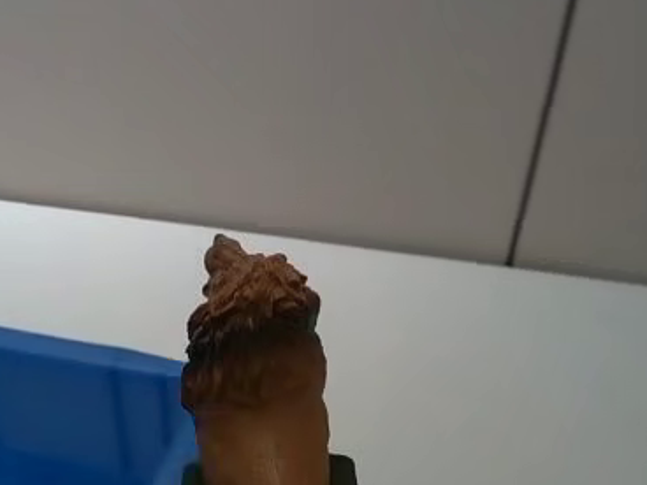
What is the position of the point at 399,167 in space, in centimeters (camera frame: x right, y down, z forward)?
(5.5, -5.4, 52.3)

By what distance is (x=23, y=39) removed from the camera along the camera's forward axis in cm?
52.0

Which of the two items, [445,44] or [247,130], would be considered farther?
[247,130]

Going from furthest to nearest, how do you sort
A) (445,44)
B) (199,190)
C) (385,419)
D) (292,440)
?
(199,190)
(445,44)
(385,419)
(292,440)

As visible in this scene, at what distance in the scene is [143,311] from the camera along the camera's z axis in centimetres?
45.6

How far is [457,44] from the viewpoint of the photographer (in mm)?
477

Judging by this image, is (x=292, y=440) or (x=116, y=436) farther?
(x=116, y=436)

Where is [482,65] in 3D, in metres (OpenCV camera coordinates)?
(0.103, -0.115, 0.480)

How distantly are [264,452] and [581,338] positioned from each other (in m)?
0.363

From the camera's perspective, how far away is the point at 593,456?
0.373m

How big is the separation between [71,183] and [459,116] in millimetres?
318

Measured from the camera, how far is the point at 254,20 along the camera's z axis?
1.608 ft

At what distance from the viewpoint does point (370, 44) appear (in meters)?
0.485

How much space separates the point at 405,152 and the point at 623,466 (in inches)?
10.00

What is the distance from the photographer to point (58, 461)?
33.0 centimetres

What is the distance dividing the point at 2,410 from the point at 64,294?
155 mm

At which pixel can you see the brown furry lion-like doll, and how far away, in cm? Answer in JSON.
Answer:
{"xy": [255, 392], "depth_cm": 14.8}

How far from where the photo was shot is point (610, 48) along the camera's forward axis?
46.2 centimetres
